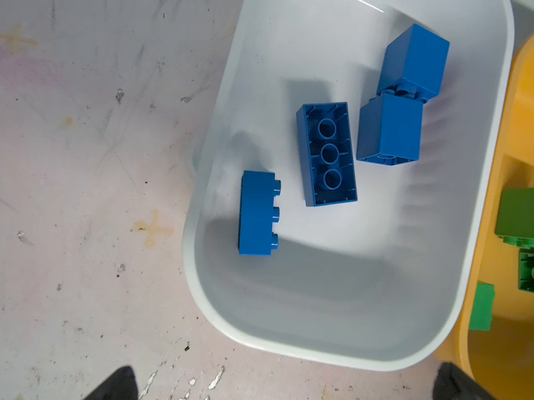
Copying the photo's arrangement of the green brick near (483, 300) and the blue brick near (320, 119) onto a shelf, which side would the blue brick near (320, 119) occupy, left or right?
Left.
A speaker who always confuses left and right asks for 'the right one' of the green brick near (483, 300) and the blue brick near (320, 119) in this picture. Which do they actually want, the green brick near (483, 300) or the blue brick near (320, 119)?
The blue brick.
